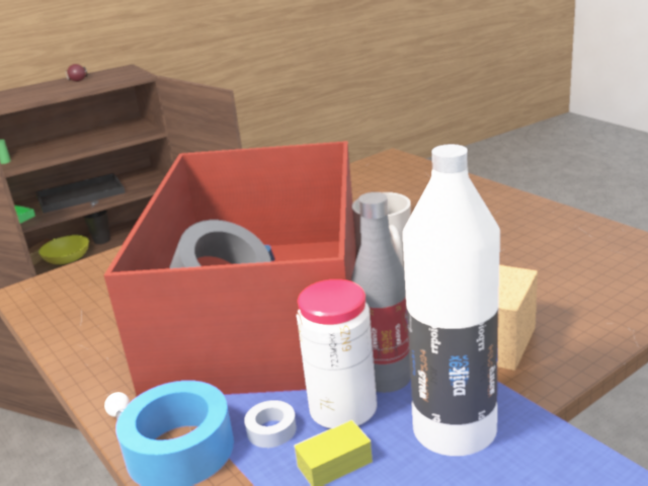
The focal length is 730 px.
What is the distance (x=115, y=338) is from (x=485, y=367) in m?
0.530

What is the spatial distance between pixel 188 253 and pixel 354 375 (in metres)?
0.241

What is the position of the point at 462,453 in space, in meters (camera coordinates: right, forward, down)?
(0.140, 0.730, 0.213)

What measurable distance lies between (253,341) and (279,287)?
0.079 m

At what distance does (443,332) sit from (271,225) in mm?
552

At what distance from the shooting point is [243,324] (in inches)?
31.98

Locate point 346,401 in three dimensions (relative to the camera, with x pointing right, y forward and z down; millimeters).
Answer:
(24, 761, 166)

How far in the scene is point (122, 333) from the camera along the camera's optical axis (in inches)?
32.44

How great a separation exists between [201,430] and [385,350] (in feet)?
0.706

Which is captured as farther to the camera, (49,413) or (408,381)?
(49,413)

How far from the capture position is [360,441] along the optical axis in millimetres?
724

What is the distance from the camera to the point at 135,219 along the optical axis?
8.920 feet

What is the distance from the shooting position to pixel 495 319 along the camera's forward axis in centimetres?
68.2

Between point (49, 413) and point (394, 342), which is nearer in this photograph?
point (394, 342)

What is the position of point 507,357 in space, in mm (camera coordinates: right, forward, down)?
(214, 841, 134)

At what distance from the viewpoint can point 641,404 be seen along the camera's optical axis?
2106 mm

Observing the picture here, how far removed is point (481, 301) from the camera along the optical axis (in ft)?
2.150

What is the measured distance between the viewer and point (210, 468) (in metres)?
0.739

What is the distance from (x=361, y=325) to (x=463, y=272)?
141 millimetres

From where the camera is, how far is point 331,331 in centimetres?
72.1
